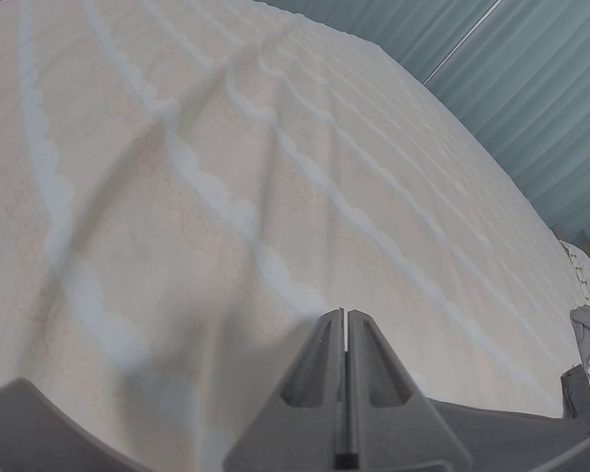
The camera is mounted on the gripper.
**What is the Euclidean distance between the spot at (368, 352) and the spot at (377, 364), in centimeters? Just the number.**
0.5

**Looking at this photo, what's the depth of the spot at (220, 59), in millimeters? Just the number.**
189

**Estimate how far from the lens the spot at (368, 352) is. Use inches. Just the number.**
2.8

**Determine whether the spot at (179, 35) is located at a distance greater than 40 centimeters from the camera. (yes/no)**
no

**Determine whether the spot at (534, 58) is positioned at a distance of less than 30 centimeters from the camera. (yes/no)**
no

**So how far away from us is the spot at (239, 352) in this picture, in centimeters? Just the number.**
9.6

